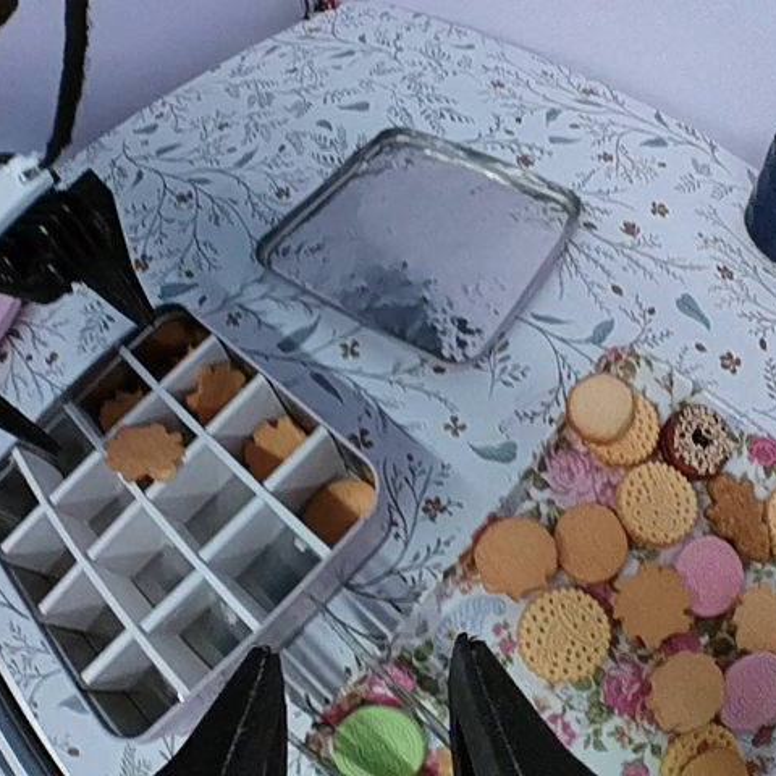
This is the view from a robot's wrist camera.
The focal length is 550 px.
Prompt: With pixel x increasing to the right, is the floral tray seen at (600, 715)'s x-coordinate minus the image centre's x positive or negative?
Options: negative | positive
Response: positive

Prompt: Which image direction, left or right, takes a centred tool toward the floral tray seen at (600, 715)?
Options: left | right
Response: right

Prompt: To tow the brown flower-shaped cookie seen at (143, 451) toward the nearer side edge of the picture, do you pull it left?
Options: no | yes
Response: yes

